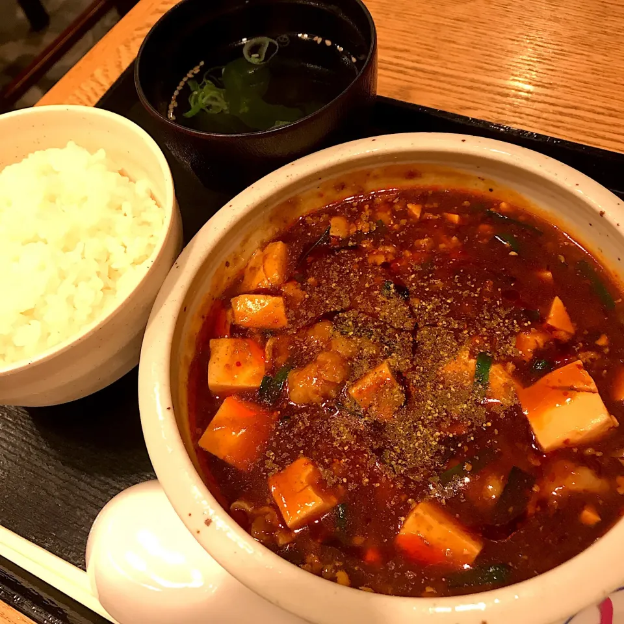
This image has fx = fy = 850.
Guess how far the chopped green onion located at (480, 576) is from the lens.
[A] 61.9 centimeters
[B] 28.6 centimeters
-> B
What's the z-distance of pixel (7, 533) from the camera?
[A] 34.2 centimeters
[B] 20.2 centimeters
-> A
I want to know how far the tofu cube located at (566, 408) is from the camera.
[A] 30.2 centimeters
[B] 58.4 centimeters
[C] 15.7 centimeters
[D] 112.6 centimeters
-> A
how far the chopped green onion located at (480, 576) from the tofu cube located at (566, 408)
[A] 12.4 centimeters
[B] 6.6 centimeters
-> B
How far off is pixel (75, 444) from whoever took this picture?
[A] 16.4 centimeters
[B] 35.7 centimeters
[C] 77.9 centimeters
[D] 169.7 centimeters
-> B
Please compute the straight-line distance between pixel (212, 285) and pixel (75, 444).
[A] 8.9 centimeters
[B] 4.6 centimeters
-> A
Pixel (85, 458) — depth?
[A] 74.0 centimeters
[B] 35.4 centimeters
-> B
